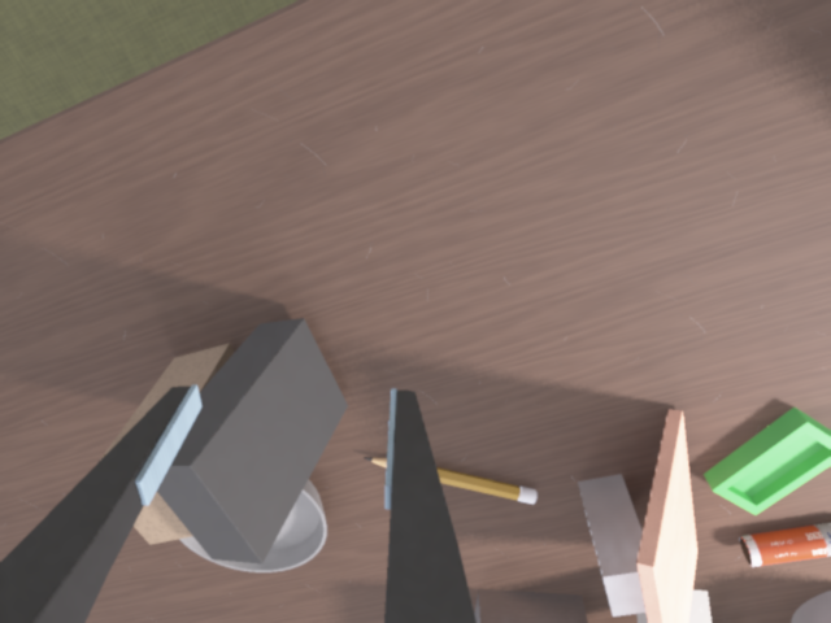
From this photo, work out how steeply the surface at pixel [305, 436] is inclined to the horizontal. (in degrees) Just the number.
76
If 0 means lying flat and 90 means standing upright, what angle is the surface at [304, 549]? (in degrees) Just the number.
67
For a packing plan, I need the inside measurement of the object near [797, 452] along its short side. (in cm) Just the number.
2.9
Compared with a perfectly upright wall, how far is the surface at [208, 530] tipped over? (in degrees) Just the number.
76
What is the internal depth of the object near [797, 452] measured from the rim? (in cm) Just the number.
0.8
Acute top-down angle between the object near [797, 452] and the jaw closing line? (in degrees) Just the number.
59
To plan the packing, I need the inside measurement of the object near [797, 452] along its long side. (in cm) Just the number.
6.2
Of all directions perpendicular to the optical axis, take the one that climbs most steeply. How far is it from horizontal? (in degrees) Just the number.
31
